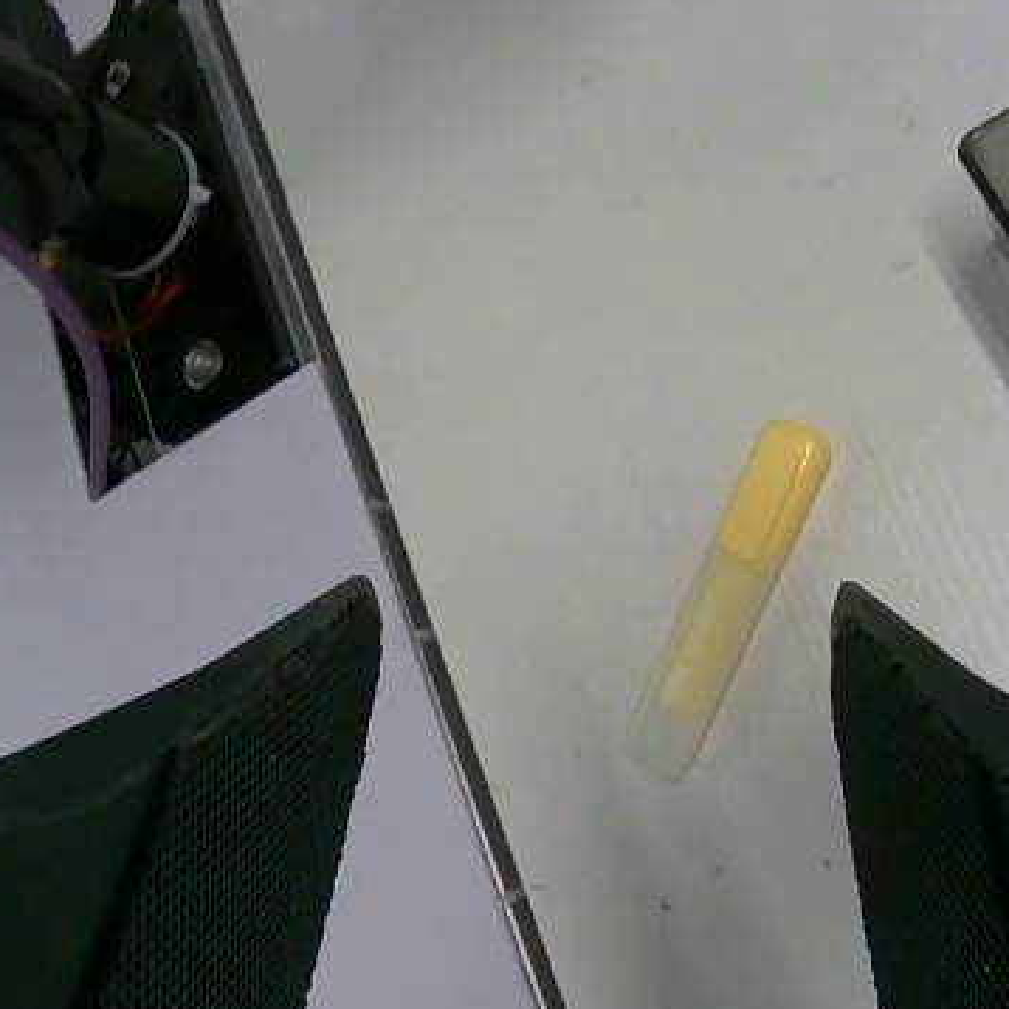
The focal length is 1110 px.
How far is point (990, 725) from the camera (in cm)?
9.5
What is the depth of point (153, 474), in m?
0.460
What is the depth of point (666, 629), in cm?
36.6
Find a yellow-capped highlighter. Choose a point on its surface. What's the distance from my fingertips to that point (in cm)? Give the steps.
Where the fingertips would meet: at (602, 604), depth ≈ 14.9 cm
Yellow-capped highlighter: at (790, 463), depth ≈ 34.3 cm
Forward = object depth − fingertip depth = 34.3 − 14.9 = 19.4 cm
Right of the fingertips ≈ 5.0 cm
Down from the fingertips ≈ -2.2 cm
Straight-line distance = √(forward² + right² + down²) = √(19.4² + 5.0² + (-2.2)²) = 20.2 cm
